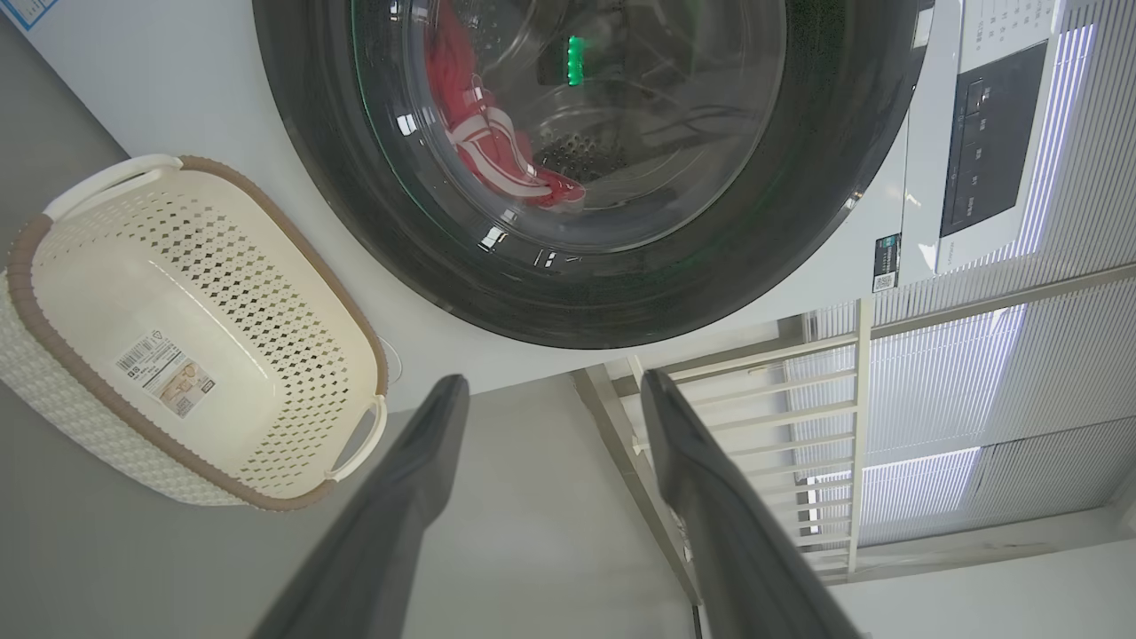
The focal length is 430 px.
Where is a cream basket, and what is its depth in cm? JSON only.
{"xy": [191, 351], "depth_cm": 44.3}
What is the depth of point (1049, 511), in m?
2.49
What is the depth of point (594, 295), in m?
0.43
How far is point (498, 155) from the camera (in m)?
0.46
